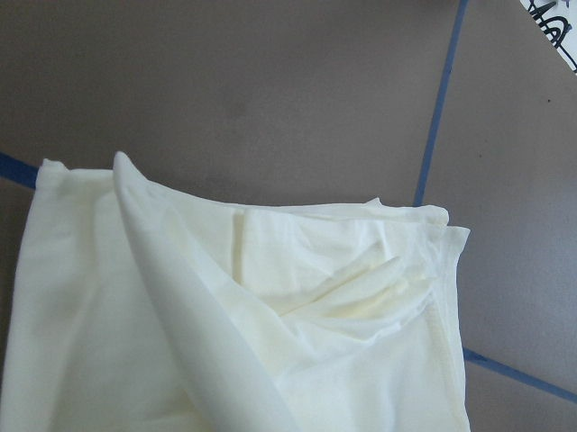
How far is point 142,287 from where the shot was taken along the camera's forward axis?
0.684 feet

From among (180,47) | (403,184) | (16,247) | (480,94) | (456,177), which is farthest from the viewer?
(480,94)

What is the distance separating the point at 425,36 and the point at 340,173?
16.7 centimetres

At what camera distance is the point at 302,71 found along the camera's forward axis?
0.941 ft

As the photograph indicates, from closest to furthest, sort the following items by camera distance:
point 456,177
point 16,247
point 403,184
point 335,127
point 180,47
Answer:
point 16,247 → point 180,47 → point 335,127 → point 403,184 → point 456,177

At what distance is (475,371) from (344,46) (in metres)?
0.30

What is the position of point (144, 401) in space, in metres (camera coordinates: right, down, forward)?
(-0.071, 0.091, 0.206)

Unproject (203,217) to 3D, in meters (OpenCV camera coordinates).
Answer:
(-0.047, -0.001, 0.232)

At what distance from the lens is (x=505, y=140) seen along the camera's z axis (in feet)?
1.43

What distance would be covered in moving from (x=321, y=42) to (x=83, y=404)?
0.867 ft

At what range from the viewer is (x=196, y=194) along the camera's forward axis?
0.775ft

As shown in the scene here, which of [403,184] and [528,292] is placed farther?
[528,292]

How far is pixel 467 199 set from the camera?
390 mm

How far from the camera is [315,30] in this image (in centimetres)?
29.7

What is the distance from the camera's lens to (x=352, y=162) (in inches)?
12.13

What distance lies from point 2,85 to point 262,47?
0.15 metres

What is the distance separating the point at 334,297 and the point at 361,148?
0.375 ft

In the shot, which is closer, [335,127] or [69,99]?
[69,99]

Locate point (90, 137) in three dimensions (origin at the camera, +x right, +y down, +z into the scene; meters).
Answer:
(-0.098, -0.040, 0.207)

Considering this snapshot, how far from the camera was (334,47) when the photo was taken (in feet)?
1.00

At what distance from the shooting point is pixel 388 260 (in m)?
0.31

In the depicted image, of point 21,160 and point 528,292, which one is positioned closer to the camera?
point 21,160

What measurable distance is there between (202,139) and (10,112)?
92mm
